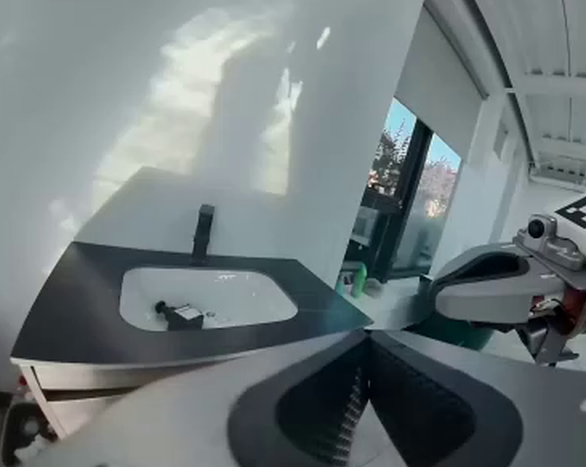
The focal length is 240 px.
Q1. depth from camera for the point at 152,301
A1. It's about 27.2 inches away.

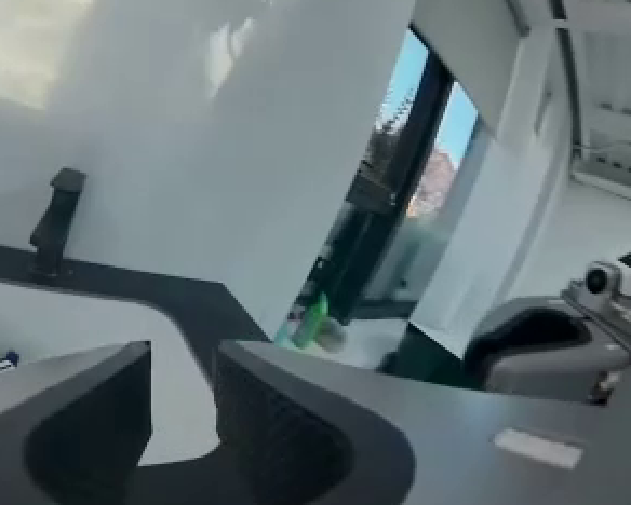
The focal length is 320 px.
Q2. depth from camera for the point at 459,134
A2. It's about 74.4 inches away.

